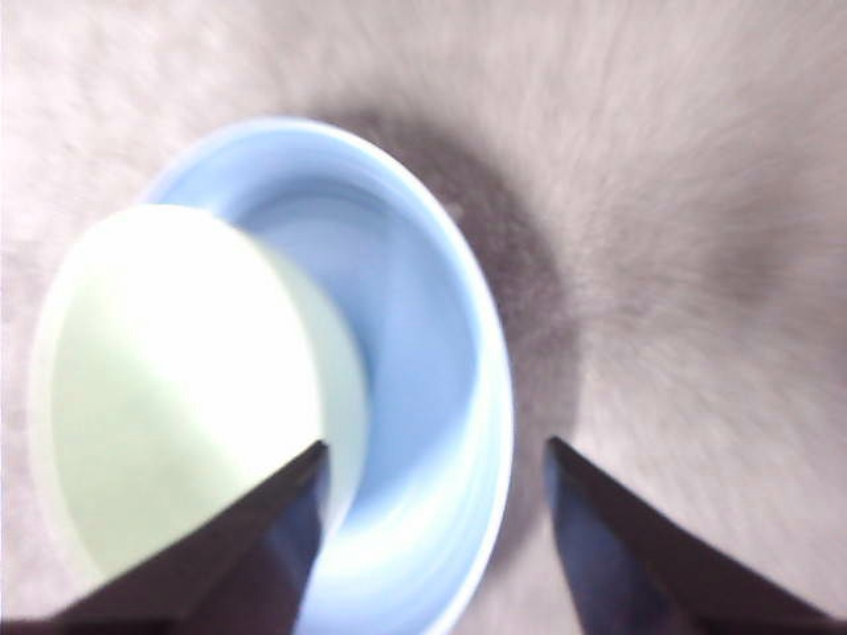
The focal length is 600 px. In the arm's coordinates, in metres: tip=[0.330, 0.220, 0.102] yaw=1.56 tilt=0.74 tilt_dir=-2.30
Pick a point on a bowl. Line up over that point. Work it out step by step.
Bowl: at (174, 398)
Going straight down, the gripper lands at: (565, 432)
Error right in the image ≈ -0.151 m
Error up in the image ≈ 0.005 m
Image right, in the arm's axes = (cos(yaw), sin(yaw)) = (cos(1.56), sin(1.56)) = (0.011, 1.000)
Image up, in the arm's axes = (-sin(yaw), cos(yaw)) = (-1.000, 0.011)
Move = error right × image right + error up × image up = -0.151 × (0.011, 1.000) + 0.005 × (-1.000, 0.011) = (-0.007, -0.151) m
Target = tip + move = (0.330, 0.220) + (-0.007, -0.151) = (0.323, 0.069) m
Distance to move = √((-0.007)² + (-0.151)²) = 0.151 m
Lined up before the move (within 0.02 m)? 0.151 ≥ 0.02, so no
